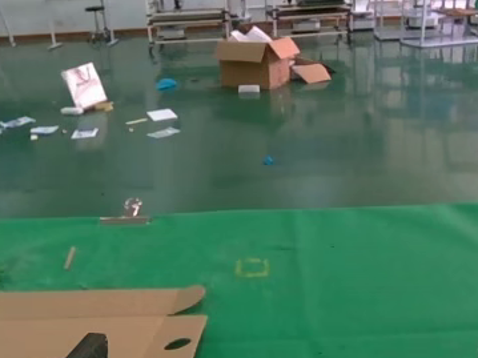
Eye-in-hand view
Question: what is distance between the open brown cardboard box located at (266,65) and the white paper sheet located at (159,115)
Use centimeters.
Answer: 94.3

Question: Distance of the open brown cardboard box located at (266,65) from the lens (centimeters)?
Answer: 421.9

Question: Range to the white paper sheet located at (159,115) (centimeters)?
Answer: 401.6

